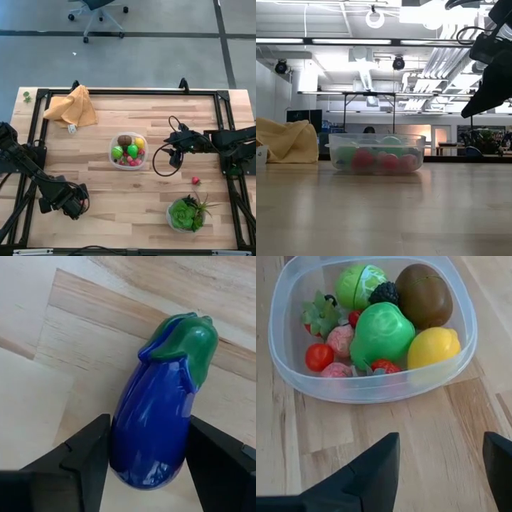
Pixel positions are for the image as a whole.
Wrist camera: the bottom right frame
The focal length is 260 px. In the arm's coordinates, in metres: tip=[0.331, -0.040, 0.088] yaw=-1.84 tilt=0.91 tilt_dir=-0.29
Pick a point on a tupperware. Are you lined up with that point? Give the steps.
Tupperware: at (389, 389)
Going straight down, the gripper lands at: (431, 492)
Gap right in the picture: about -0.033 m
Gap up in the picture: about 0.074 m
Picture right, in the arm's axes = (cos(yaw), sin(yaw)) = (cos(-1.84), sin(-1.84)) = (-0.266, -0.964)
Picture up, in the arm's axes = (-sin(yaw), cos(yaw)) = (0.964, -0.266)
Move = gap right * picture right + gap up * picture up = -0.033 * (-0.266, -0.964) + 0.074 * (0.964, -0.266) = (0.080, 0.012) m
New position = tip + move = (0.331, -0.040) + (0.080, 0.012) = (0.411, -0.028) m
Distance to move = sqrt(0.080^2 + 0.012^2) = 0.081 m
Lined up (within 0.02 m)? 0.081 >= 0.02, so no
